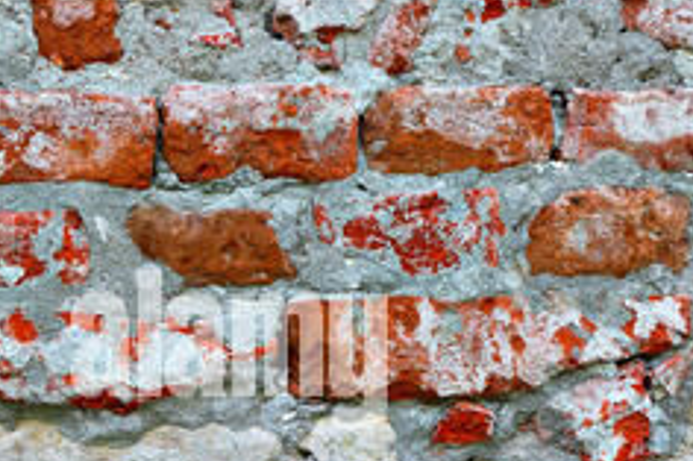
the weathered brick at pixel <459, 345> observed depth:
93.0 cm
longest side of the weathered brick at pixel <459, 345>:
26.2 cm
